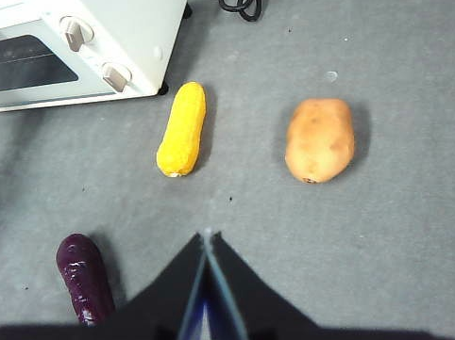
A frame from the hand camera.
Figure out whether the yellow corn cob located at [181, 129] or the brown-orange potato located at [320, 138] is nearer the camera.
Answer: The brown-orange potato.
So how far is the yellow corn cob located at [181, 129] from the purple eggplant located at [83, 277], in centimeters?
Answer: About 19.3 cm.
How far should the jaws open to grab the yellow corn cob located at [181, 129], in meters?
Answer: About 0.042 m.
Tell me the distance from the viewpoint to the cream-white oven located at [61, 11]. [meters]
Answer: About 0.443 m.
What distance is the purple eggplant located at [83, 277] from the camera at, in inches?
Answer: About 17.7 in.
